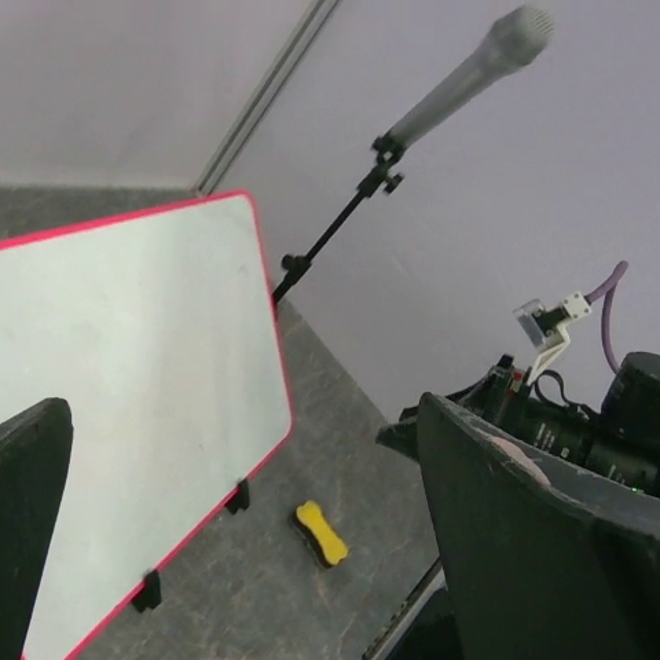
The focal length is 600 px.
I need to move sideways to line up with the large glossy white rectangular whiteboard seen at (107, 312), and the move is 4 inches left.
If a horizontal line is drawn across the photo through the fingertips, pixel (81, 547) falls below it.
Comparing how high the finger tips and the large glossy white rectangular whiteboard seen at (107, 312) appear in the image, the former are lower.
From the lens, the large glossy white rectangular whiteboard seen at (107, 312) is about 18 inches away.
